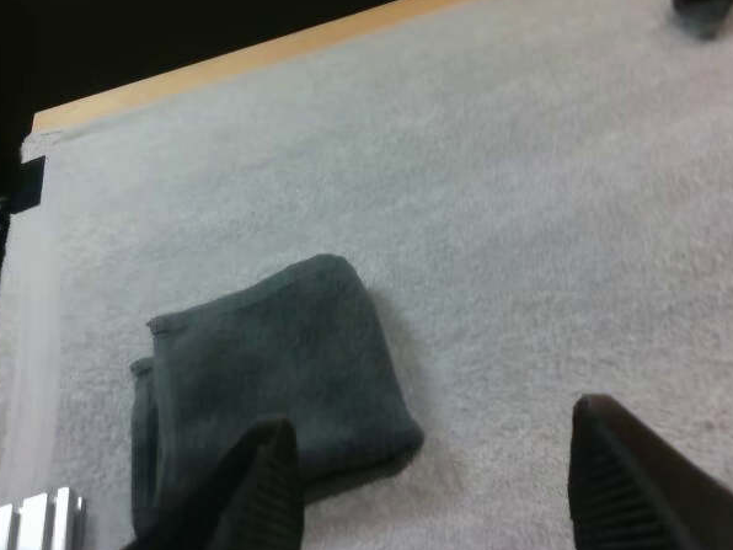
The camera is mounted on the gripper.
Prompt: Which is nearer to the camera, would you say: pixel (709, 459) or pixel (352, 249)?
Response: Pixel (709, 459).

Prompt: Which is nearer to the camera, would you say: pixel (641, 110) or pixel (555, 286)?
Response: Pixel (555, 286).

Prompt: Which is nearer to the camera, would you say: pixel (647, 329) or pixel (112, 154)?
Response: Pixel (647, 329).

Prompt: Tell me the distance between the camera and pixel (555, 250).
Response: 49.3 centimeters.

